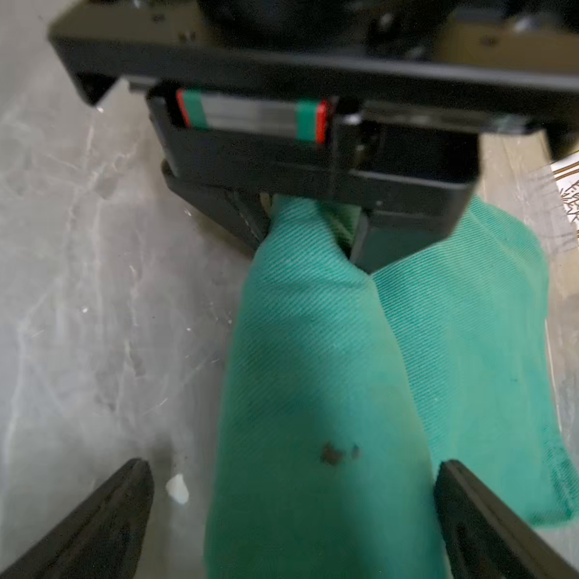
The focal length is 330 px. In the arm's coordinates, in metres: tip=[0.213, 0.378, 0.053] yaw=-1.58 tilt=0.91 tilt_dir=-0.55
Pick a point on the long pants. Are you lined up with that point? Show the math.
Long pants: pixel (317, 376)
Spot straight below the gripper: (284, 475)
Gap right in the picture ≈ 0.003 m
Gap up in the picture ≈ 0.026 m
Picture right, in the arm's axes = (cos(yaw), sin(yaw)) = (cos(-1.58), sin(-1.58)) = (-0.009, -1.000)
Picture up, in the arm's axes = (-sin(yaw), cos(yaw)) = (1.000, -0.009)
Move = gap right × picture right + gap up × picture up = 0.003 × (-0.009, -1.000) + 0.026 × (1.000, -0.009) = (0.026, -0.003) m
New position = tip + move = (0.213, 0.378) + (0.026, -0.003) = (0.239, 0.375) m
Length of the move = √(0.026² + (-0.003)²) = 0.026 m
Lined up (within 0.02 m)? 0.026 ≥ 0.02, so no
